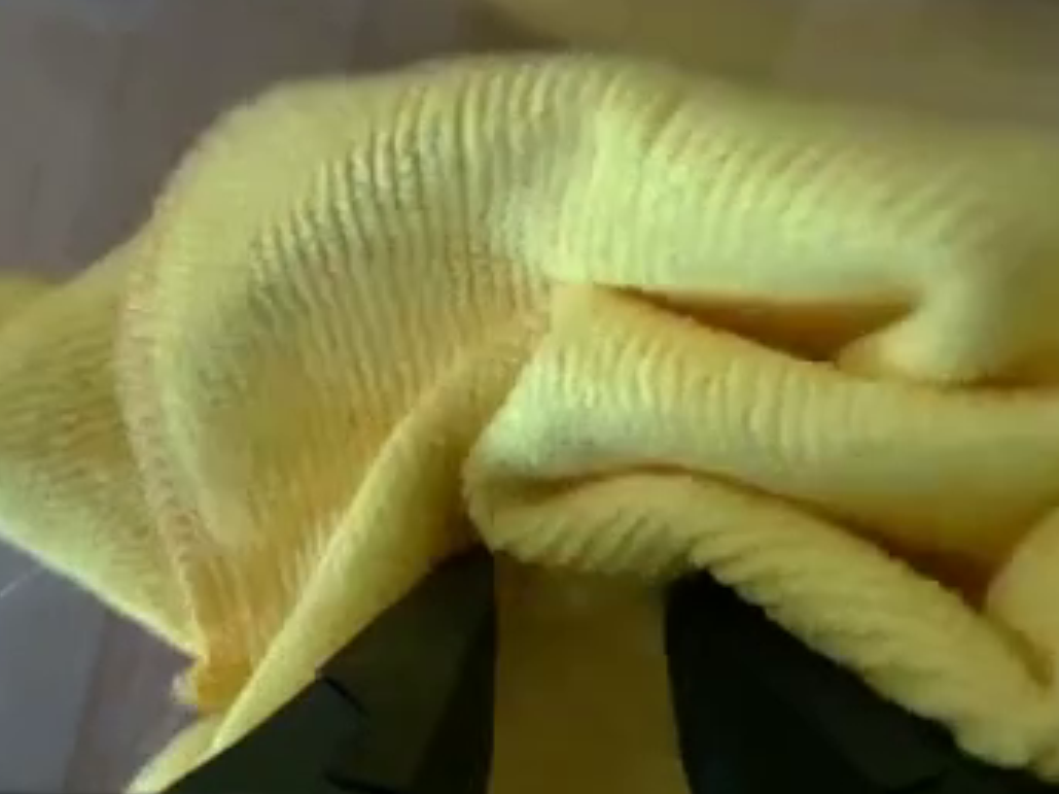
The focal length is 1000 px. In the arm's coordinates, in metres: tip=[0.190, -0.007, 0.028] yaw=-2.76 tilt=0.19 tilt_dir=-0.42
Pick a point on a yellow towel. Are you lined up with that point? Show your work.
Yellow towel: at (1026, 390)
Going straight down, the gripper lands at: (593, 603)
Offset right in the image ≈ 0.039 m
Offset up in the image ≈ 0.027 m
Image right, in the arm's axes = (cos(yaw), sin(yaw)) = (cos(-2.76), sin(-2.76)) = (-0.928, -0.372)
Image up, in the arm's axes = (-sin(yaw), cos(yaw)) = (0.372, -0.928)
Move = offset right × image right + offset up × image up = 0.039 × (-0.928, -0.372) + 0.027 × (0.372, -0.928) = (-0.026, -0.040) m
New position = tip + move = (0.190, -0.007) + (-0.026, -0.040) = (0.164, -0.047) m
Length of the move = √((-0.026)² + (-0.040)²) = 0.048 m
Lined up (within 0.02 m)? 0.048 ≥ 0.02, so no
